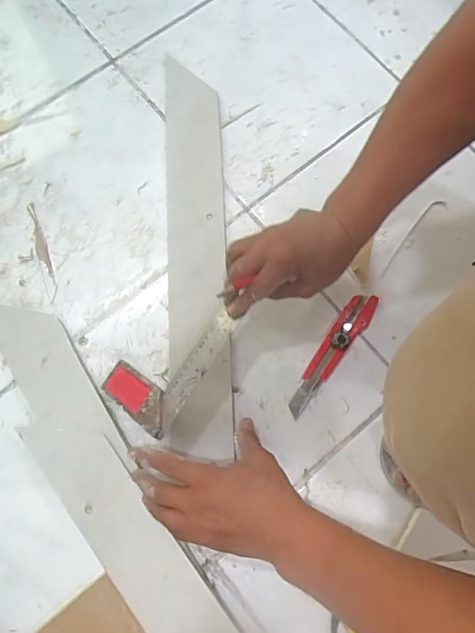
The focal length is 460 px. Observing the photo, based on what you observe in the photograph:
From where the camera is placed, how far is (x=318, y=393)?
1.752 feet

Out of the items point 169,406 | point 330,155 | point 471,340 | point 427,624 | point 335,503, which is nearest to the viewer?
point 471,340

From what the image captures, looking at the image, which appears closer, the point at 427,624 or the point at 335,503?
the point at 427,624

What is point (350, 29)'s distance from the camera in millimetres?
659

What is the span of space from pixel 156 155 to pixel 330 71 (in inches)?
10.81

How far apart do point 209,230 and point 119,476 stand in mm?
310

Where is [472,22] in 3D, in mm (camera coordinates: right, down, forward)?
(168, -210, 325)

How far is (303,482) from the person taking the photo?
1.689ft

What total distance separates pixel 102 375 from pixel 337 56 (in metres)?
0.545

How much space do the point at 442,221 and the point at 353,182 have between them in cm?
22.6

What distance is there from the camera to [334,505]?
50.9 centimetres

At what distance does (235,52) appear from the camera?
63.6 cm

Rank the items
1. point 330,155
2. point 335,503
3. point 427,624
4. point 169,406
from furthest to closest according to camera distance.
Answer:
point 330,155, point 335,503, point 169,406, point 427,624

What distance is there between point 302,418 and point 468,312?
354 millimetres

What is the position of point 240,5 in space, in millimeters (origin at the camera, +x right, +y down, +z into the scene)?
(5, -452, 660)

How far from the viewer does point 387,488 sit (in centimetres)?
51.2

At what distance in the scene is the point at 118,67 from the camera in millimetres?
638

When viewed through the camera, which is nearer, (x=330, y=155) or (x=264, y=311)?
(x=264, y=311)

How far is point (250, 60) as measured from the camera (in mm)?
634

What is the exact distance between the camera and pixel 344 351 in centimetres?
54.3

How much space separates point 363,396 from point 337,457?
0.253 ft

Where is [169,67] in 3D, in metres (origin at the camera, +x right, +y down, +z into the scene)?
(-0.093, -0.344, 0.628)
